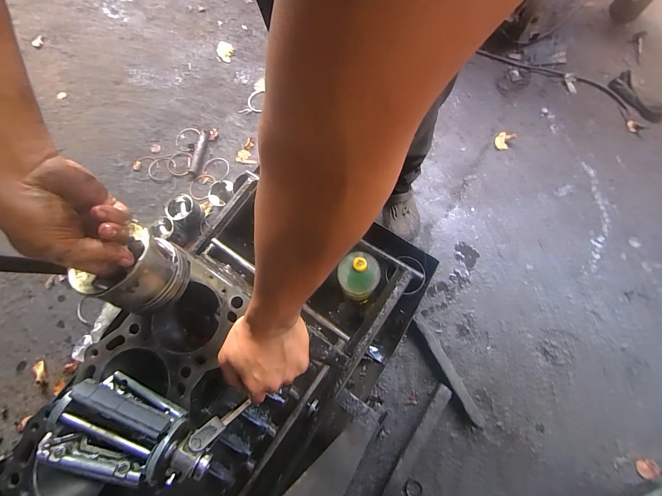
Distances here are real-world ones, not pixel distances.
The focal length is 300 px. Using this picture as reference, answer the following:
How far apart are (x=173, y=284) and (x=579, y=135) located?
52.54 inches

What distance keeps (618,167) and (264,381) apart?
1.28 metres

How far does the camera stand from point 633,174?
0.95m

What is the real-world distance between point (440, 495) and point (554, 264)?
0.72 metres

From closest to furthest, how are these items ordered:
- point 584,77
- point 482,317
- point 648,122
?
point 482,317
point 648,122
point 584,77

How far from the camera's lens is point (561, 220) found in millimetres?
937

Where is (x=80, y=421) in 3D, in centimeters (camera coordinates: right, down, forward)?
(-25.9, 17.9, 30.6)

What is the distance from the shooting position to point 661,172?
0.93 meters

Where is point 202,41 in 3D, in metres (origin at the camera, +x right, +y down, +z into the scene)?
(-0.538, -0.862, 1.241)

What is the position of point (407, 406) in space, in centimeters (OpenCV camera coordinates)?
(21.1, 43.9, 82.1)

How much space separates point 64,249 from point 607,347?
3.856 ft

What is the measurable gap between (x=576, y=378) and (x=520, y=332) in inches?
6.82

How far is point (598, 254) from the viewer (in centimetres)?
89.3

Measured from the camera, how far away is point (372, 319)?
73.1 cm

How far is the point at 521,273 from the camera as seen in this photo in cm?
89.3

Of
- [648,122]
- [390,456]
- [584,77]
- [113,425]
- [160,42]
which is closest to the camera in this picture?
[113,425]

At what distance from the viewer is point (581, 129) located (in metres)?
1.04

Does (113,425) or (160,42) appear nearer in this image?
(113,425)

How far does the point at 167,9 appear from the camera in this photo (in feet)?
4.22

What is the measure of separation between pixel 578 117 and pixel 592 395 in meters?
0.91

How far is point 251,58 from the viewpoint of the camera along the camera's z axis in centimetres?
120.3

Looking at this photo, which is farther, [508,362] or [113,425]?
[508,362]
